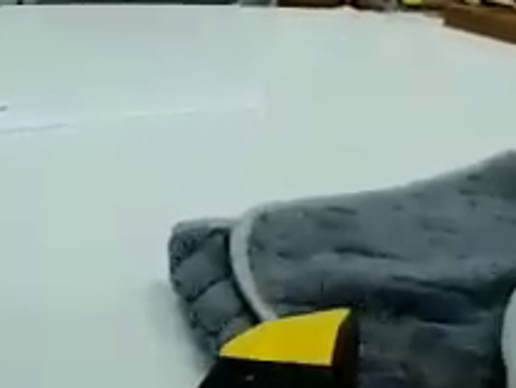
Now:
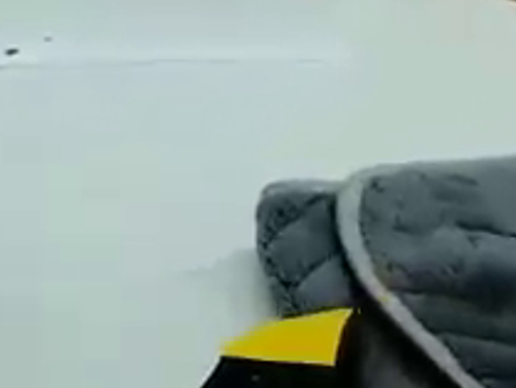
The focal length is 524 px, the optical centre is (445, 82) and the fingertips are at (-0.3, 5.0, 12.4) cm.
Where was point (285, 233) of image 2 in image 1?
[187, 262]
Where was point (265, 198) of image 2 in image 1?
[174, 234]
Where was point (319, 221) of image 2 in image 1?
[216, 251]
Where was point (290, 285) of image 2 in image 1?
[191, 304]
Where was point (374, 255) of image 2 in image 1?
[257, 278]
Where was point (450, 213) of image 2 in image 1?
[328, 240]
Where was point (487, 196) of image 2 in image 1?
[364, 223]
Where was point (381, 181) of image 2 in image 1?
[269, 216]
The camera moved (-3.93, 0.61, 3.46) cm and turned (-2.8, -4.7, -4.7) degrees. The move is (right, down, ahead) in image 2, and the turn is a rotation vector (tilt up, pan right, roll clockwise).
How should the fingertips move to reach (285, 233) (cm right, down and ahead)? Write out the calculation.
Same point in image 1: (187, 262)
Lens distortion: too large to triangulate
Depth ≈ 15.1 cm
Right of the camera ≈ -4.9 cm
Down from the camera ≈ 4.6 cm
From the fingertips = (right, down, depth) − fingertips = (-4.9, 4.6, 15.1) − (-0.3, 5.0, 12.4) = (-4.6, -0.4, 2.7) cm
Between the fingers? no
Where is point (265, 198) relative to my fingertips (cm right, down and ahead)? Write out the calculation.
Same point in image 1: (174, 234)
Lens distortion: too large to triangulate
Depth ≈ 16.0 cm
Right of the camera ≈ -5.9 cm
Down from the camera ≈ 3.8 cm
From the fingertips = (right, down, depth) − fingertips = (-5.9, 3.8, 16.0) − (-0.3, 5.0, 12.4) = (-5.6, -1.2, 3.6) cm
Between the fingers? no
